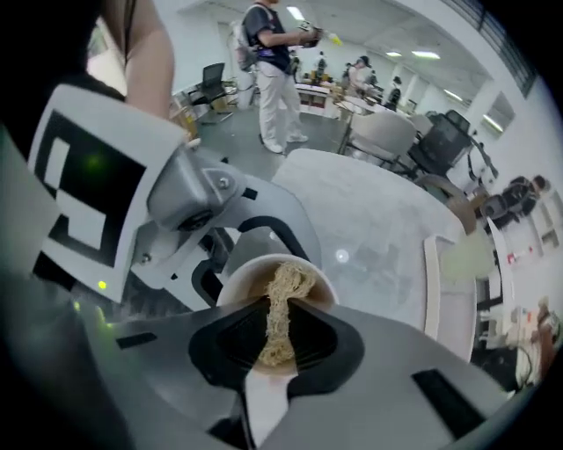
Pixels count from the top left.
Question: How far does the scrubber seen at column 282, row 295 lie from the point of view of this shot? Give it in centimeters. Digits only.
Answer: 10.3

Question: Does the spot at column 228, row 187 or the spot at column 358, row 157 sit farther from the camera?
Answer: spot at column 358, row 157

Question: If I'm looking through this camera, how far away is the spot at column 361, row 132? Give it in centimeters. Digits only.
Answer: 71.6

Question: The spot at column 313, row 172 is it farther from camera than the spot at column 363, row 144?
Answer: No.

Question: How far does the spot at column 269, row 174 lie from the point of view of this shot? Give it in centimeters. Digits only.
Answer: 119.2

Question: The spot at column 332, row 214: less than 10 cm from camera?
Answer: No.

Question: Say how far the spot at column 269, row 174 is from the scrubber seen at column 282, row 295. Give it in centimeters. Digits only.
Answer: 123.0

